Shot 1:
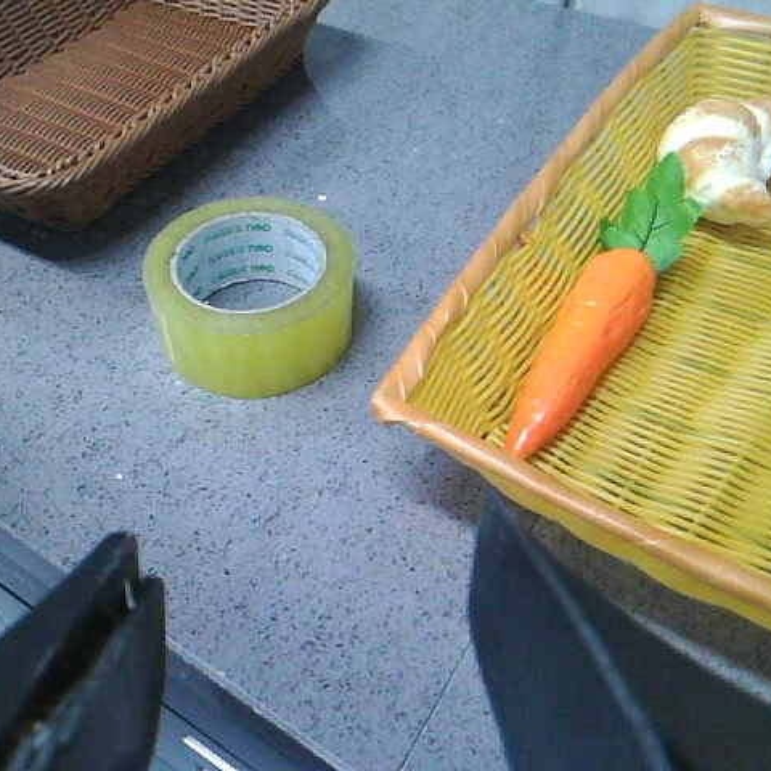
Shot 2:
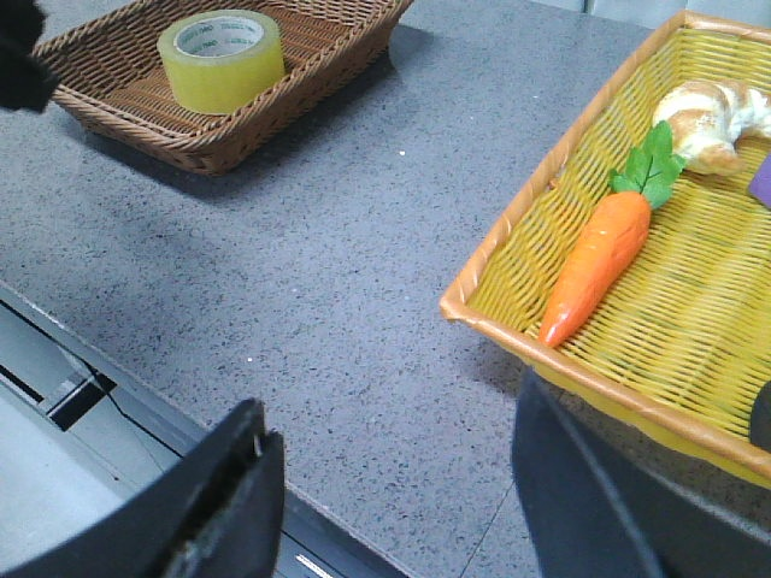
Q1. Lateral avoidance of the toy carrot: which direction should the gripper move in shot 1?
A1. Left

